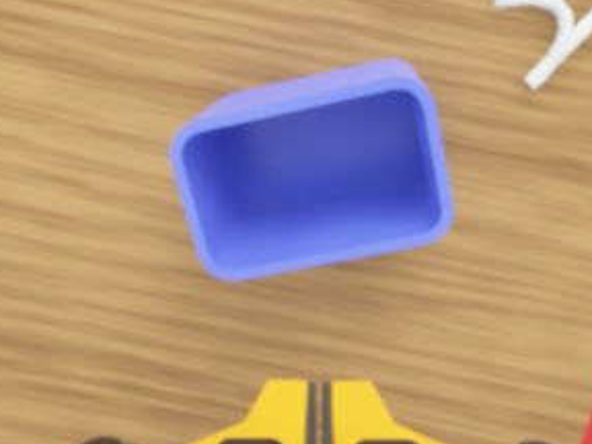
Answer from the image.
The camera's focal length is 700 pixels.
Depth of the bin at column 313, row 171 from the viewer? Answer: 30.8 cm
Find the distance between the bin at column 313, row 171 and the spot at column 128, row 346. Answer: 12.7 cm
Guess how far the spot at column 486, row 107 is from the lens. Answer: 29.6 cm
depth of the spot at column 112, row 109 Answer: 31.1 cm
Depth reading at the spot at column 165, row 286? Answer: 33.5 cm
